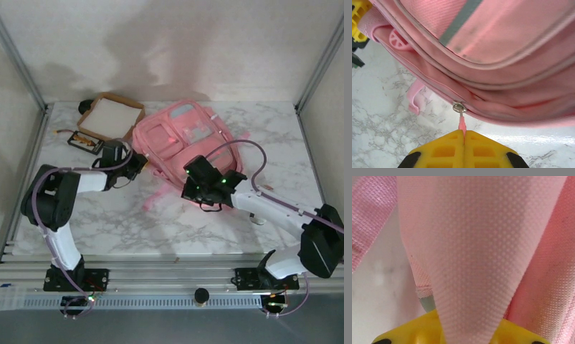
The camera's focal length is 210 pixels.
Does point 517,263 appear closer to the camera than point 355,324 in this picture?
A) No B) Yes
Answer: B
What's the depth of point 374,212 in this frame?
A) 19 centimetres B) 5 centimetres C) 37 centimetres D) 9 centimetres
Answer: D
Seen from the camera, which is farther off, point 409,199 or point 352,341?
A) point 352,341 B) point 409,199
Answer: A
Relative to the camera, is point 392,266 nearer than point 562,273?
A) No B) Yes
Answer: A
